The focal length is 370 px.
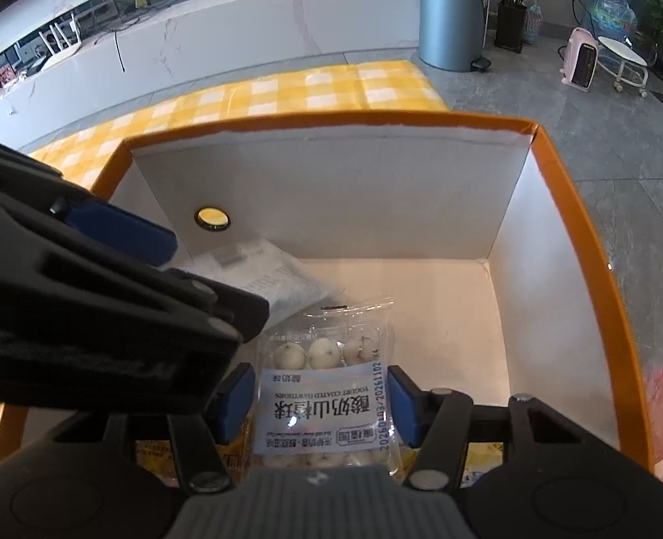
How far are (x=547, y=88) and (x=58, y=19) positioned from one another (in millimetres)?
2080

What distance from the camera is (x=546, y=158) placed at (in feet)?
0.468

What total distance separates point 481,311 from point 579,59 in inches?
56.53

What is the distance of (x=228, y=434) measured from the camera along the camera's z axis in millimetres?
90

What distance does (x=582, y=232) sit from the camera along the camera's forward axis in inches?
4.79

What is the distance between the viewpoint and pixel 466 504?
0.048m

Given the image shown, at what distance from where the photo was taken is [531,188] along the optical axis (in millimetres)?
160

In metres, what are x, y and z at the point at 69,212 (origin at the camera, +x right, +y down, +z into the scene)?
(-0.094, -0.022, 0.110)

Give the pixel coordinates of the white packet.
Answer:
[266,272]

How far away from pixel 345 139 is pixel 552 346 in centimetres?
13.2

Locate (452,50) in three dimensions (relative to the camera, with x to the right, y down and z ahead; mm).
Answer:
(437, -788, 1130)

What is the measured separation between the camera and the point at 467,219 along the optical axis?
199mm

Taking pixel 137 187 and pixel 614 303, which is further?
pixel 137 187

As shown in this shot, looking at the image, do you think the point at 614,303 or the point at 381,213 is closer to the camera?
the point at 614,303

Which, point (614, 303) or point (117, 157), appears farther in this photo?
point (117, 157)

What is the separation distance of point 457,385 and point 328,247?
0.369ft

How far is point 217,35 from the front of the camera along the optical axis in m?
1.162

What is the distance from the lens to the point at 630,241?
727 millimetres
